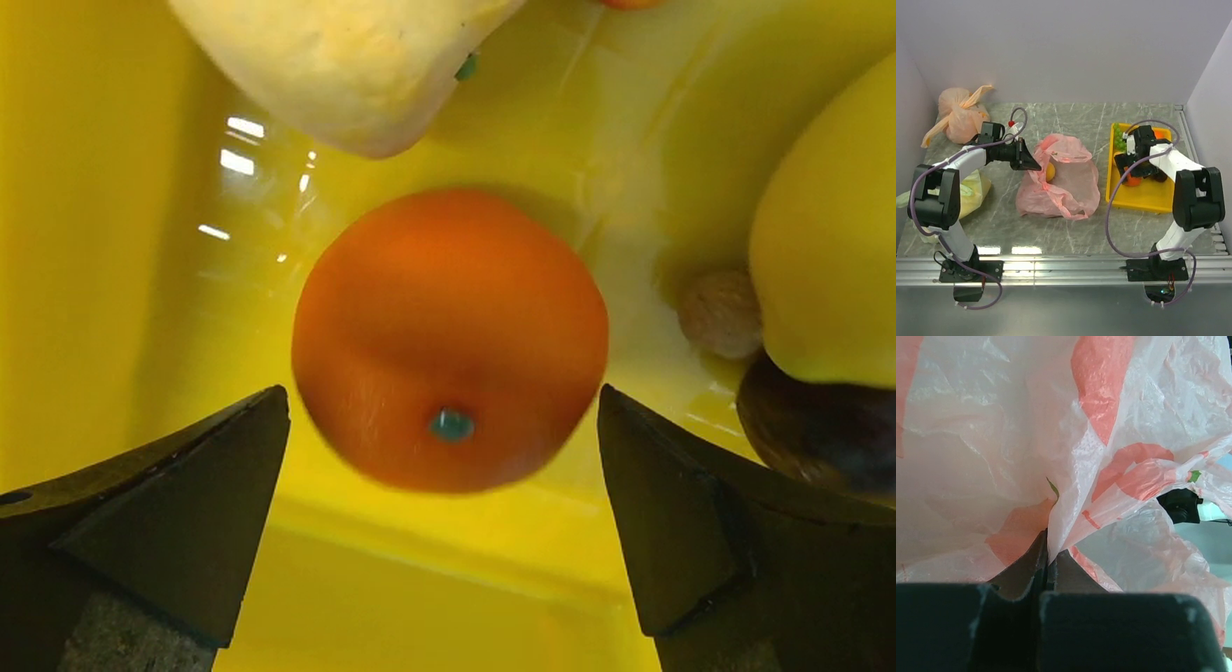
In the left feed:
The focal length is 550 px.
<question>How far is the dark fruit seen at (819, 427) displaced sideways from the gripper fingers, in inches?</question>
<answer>For the dark fruit seen at (819, 427): 4.0 in right.</answer>
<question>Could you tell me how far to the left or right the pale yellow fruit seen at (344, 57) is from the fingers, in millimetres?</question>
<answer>11 mm left, more or less.</answer>
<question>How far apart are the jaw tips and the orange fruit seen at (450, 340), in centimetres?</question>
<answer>The gap is 4.4 cm.</answer>
